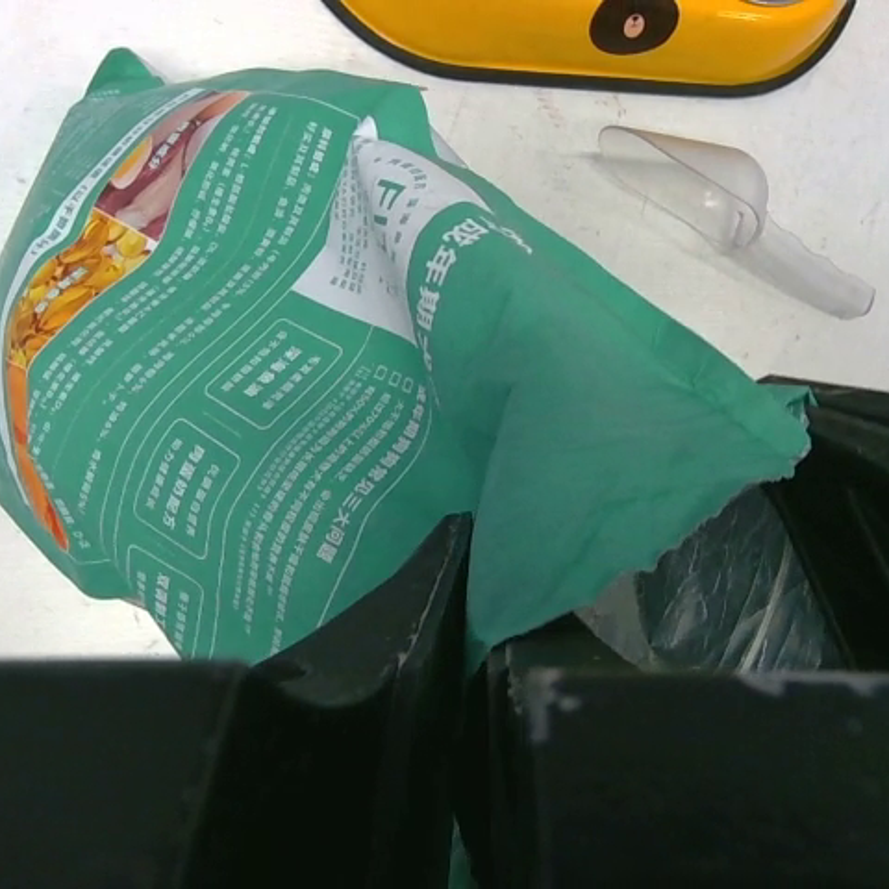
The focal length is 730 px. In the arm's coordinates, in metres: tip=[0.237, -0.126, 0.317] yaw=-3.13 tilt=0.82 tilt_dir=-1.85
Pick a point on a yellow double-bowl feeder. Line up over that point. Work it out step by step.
Yellow double-bowl feeder: pixel (723, 47)
Where the gripper would land: (357, 430)
Error right in the image ≈ 0.219 m
Error up in the image ≈ 0.232 m
Image right, in the arm's axes = (cos(yaw), sin(yaw)) = (cos(-3.13), sin(-3.13)) = (-1.000, -0.012)
Image up, in the arm's axes = (-sin(yaw), cos(yaw)) = (0.012, -1.000)
Move = error right * image right + error up * image up = 0.219 * (-1.000, -0.012) + 0.232 * (0.012, -1.000) = (-0.216, -0.235) m
Target = tip + move = (0.237, -0.126) + (-0.216, -0.235) = (0.021, -0.361) m
Distance to move = sqrt((-0.216)^2 + (-0.235)^2) = 0.319 m
Lined up before moving (within 0.02 m)? 0.319 >= 0.02, so no
